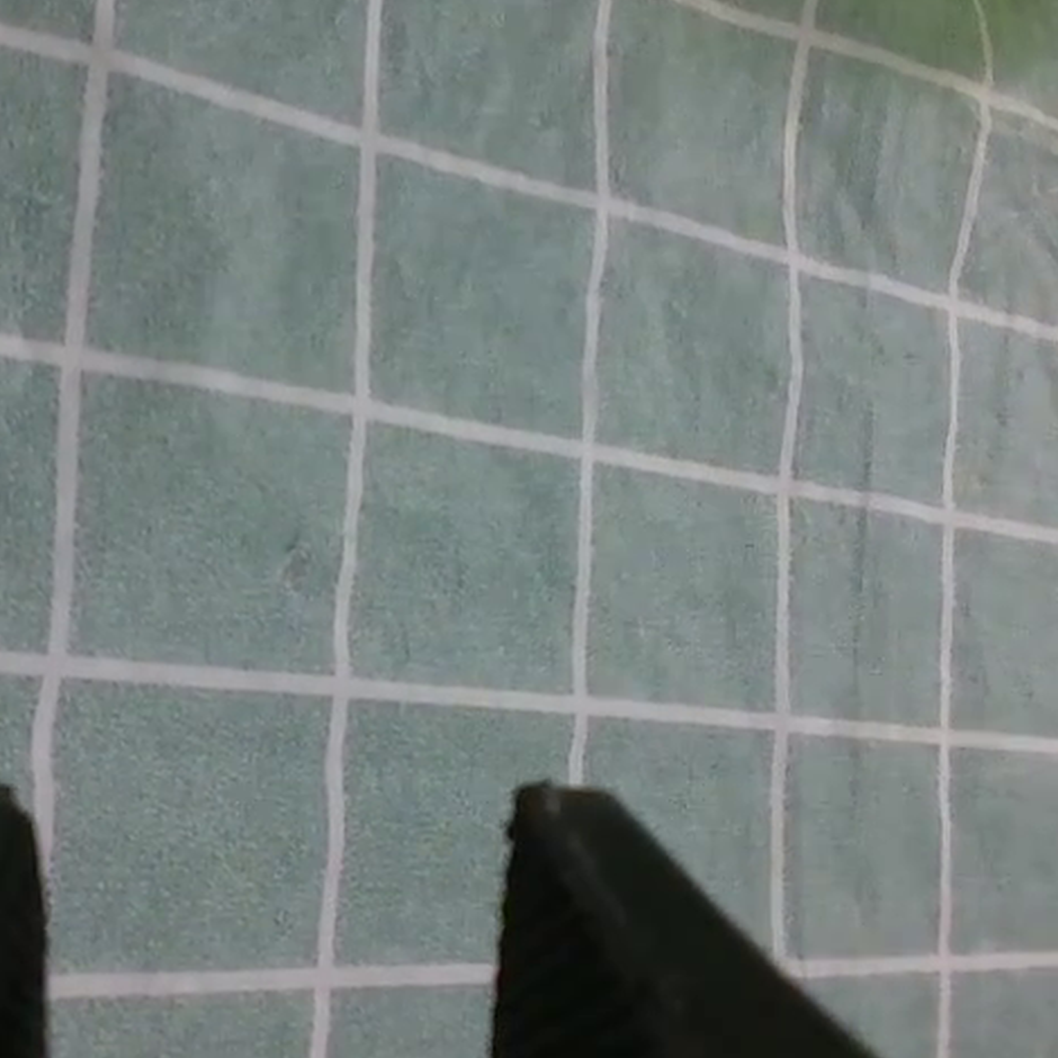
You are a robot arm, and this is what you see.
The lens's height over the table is 0.22 metres.
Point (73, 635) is 0.00 metres above the table.
